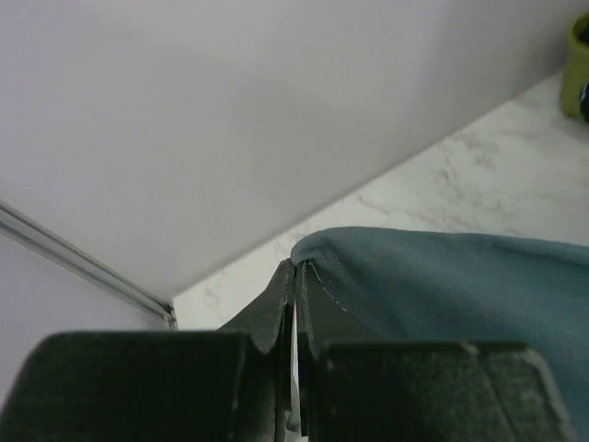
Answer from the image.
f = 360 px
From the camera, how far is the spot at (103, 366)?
roughly 3.2 centimetres
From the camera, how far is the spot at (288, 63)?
roughly 55.9 centimetres
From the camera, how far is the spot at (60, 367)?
roughly 3.2 centimetres
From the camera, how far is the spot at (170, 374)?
roughly 3.2 centimetres
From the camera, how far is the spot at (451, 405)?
roughly 3.0 centimetres
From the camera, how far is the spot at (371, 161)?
roughly 77.8 centimetres
